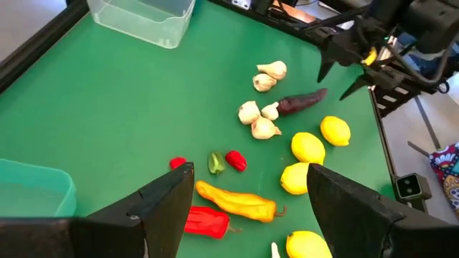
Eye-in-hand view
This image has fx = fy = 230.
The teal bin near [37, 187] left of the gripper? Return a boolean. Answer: True
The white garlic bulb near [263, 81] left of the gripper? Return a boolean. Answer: False
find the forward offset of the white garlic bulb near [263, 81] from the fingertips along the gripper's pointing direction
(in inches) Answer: 16.0 inches from the fingertips.
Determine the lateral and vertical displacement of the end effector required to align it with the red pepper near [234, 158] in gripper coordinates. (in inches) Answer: Move 0.2 inches left and 4.6 inches down.
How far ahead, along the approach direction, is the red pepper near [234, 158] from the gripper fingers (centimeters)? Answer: 24.9 centimeters more.
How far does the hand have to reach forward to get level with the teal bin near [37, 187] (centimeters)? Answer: Something like 14.6 centimeters.
